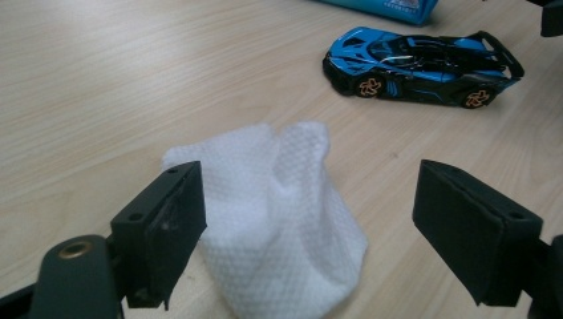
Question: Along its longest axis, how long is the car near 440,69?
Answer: 15.5 centimetres

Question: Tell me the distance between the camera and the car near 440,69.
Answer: 22.2 centimetres

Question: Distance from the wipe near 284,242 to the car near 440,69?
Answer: 18.6 centimetres

